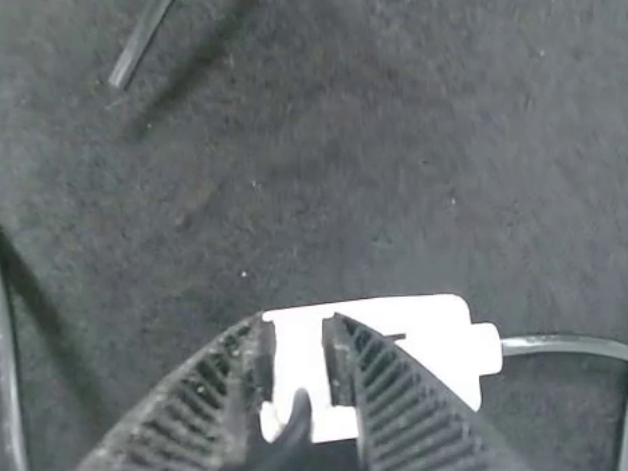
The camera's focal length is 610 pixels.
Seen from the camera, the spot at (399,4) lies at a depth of 16 cm.
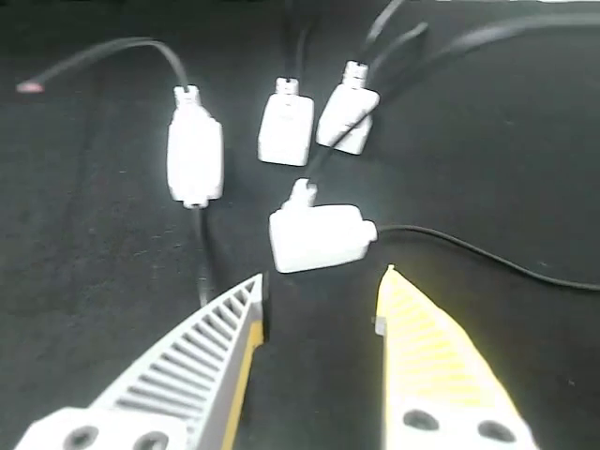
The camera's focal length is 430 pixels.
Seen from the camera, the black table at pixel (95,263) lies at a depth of 23 cm.
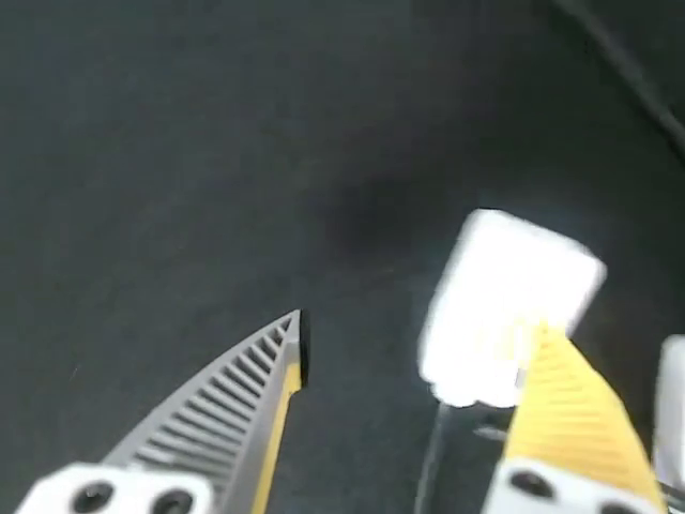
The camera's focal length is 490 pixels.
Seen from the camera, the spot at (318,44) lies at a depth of 14 cm.
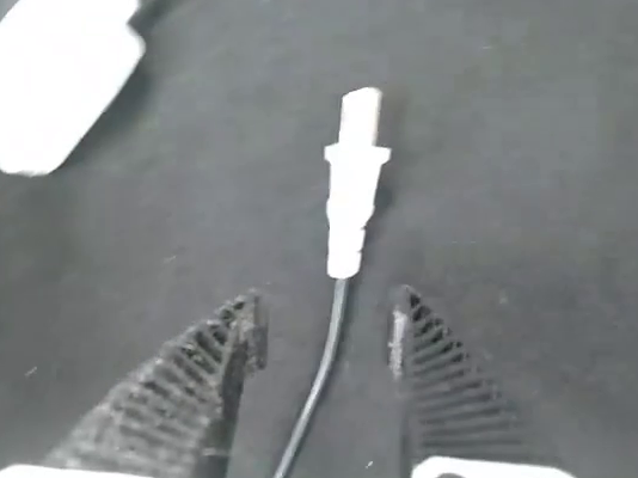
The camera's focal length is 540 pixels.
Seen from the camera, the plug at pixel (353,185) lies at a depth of 16 cm.
